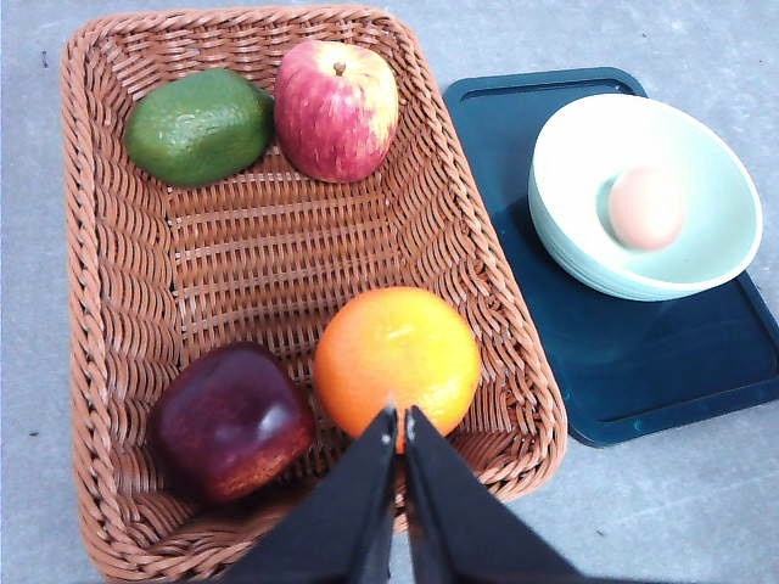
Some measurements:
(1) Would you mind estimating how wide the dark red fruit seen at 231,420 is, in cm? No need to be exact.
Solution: 6 cm.
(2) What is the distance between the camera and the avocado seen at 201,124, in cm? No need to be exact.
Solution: 29 cm.
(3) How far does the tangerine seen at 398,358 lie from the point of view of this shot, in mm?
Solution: 238 mm.
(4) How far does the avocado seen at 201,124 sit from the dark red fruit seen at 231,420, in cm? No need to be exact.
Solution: 16 cm.
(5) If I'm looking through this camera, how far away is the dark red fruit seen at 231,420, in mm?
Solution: 218 mm.
